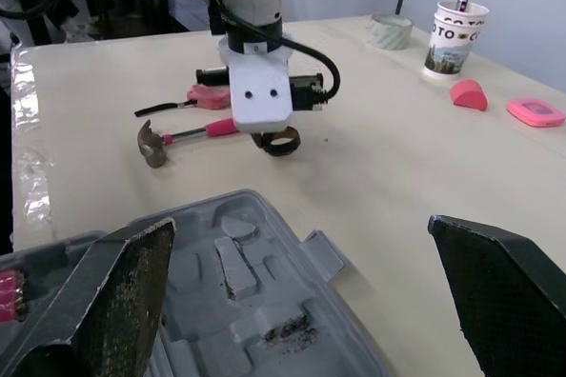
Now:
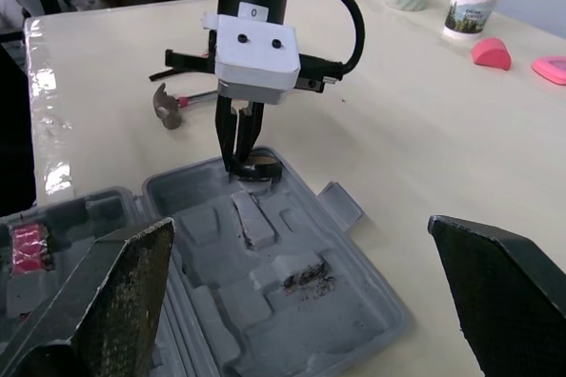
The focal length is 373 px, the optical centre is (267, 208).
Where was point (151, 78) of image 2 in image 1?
[136, 114]
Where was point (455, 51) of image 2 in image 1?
[434, 91]
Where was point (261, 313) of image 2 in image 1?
[241, 368]
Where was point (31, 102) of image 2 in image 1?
[14, 136]
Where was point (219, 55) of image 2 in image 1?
moved
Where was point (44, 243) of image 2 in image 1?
[20, 290]
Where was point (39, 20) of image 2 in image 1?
[28, 50]
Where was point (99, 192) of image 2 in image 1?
[79, 237]
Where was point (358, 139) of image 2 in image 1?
[341, 181]
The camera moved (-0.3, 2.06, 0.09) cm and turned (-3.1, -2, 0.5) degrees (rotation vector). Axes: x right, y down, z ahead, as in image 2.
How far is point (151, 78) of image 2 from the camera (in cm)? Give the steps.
In image 1: (136, 114)
Lens distortion: small
Corrected for the turn = (136, 114) rotated by (3.1, 2, -0.5) degrees = (148, 95)
Shift in y = 95 − 78 = 17 px
Pixels from centre = 95 − 208 = -113 px
Depth = (focal length × move down − pixels from centre × move ahead) ÷ shift = (373 × 2.06 − (-113) × 0.09) ÷ 17 = (768.38 − (-10.17)) ÷ 17 = 778.55 ÷ 17 = 45.8 cm
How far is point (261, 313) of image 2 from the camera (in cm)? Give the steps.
In image 1: (241, 368)
Lens distortion: small
Corrected for the turn = (241, 368) rotated by (3.1, 2, -0.5) degrees = (256, 345)
Shift in y = 345 − 313 = 32 px
Pixels from centre = 345 − 208 = 137 px
Depth = (focal length × move down − pixels from centre × move ahead) ÷ shift = (373 × 2.06 − 137 × 0.09) ÷ 32 = (768.38 − 12.33) ÷ 32 = 756.05 ÷ 32 = 23.6 cm
